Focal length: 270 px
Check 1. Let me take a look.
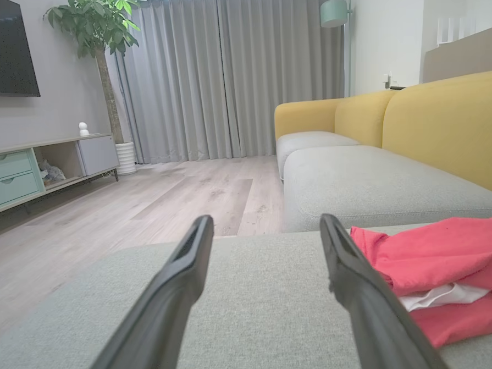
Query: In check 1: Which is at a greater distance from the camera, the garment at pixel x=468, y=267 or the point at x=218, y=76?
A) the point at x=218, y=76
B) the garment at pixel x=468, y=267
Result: A)
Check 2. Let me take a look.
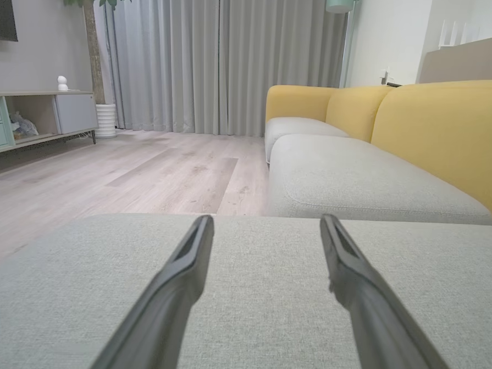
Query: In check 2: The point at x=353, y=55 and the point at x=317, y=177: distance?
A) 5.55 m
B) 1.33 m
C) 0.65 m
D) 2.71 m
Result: D)
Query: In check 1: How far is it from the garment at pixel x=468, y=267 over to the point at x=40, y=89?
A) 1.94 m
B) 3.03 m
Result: B)
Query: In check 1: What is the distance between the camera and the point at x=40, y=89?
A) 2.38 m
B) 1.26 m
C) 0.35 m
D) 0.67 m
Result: A)
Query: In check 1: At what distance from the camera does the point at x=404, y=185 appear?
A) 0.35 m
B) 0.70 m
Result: B)
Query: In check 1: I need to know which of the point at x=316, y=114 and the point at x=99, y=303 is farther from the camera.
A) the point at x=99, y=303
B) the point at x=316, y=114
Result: B)
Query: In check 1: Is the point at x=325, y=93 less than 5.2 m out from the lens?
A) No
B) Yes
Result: B)
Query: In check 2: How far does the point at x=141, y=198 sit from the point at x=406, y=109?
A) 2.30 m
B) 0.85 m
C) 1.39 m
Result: C)
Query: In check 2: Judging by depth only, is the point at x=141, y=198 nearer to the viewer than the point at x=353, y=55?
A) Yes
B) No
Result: A)
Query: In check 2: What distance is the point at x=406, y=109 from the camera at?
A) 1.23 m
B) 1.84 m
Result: A)
